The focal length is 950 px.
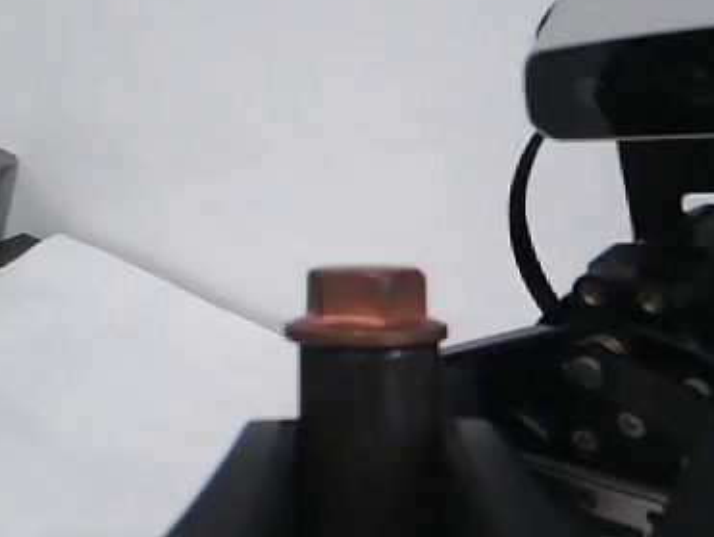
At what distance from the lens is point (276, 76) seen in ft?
2.346

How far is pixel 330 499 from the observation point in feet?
0.348

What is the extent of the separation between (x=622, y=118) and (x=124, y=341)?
1.866 ft

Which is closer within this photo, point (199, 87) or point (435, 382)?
point (435, 382)

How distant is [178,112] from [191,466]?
294 millimetres

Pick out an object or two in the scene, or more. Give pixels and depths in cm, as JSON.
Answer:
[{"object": "sleeve", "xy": [362, 499], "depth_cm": 10.5}, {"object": "bolt", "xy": [362, 308], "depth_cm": 10.8}]

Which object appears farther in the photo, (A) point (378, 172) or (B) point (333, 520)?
(A) point (378, 172)

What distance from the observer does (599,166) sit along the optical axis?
652mm

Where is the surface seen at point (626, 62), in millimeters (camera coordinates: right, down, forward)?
(52, -40, 184)

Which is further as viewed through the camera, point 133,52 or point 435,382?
point 133,52

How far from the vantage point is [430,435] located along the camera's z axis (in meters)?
0.108

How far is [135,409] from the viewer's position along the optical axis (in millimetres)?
641

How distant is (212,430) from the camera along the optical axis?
25.43 inches

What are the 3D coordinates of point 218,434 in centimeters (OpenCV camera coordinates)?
(-9.4, 11.2, 64.6)

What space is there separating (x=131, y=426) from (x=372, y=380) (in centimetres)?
54.6

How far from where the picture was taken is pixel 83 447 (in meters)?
0.591

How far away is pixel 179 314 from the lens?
0.765 meters

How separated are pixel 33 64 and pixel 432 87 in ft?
1.143
